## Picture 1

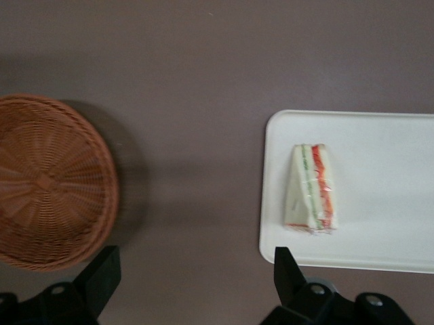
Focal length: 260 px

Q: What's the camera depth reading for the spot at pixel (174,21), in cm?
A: roughly 42.3 cm
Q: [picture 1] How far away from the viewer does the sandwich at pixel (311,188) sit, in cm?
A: roughly 42.1 cm
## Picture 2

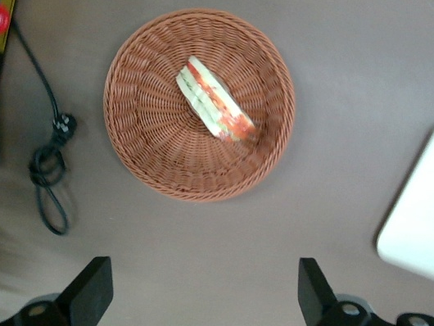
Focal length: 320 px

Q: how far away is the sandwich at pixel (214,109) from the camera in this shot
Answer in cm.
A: roughly 42.1 cm
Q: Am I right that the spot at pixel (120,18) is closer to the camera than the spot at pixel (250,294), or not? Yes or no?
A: yes
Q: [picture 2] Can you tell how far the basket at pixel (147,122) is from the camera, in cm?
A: roughly 53.9 cm
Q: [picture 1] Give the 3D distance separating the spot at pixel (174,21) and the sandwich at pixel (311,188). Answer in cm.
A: roughly 34.9 cm
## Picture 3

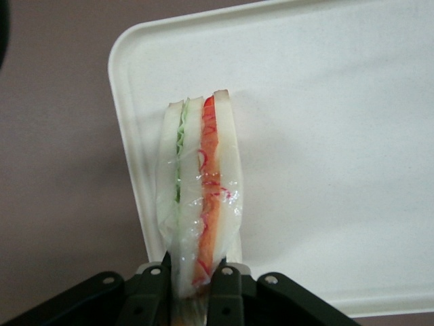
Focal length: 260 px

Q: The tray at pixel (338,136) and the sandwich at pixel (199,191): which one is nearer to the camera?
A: the sandwich
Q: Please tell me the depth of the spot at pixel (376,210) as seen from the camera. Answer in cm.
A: roughly 22.4 cm
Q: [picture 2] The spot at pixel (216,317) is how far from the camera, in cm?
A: roughly 63.0 cm
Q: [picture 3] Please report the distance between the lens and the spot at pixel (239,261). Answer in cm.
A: roughly 19.5 cm
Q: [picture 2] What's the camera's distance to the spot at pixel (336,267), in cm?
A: roughly 58.9 cm
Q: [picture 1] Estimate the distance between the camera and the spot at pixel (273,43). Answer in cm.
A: roughly 41.7 cm
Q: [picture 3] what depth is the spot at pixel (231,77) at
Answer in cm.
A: roughly 20.8 cm
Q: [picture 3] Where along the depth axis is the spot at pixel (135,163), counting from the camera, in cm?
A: roughly 22.7 cm
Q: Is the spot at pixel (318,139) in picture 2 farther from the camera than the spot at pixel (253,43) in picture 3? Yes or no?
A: yes
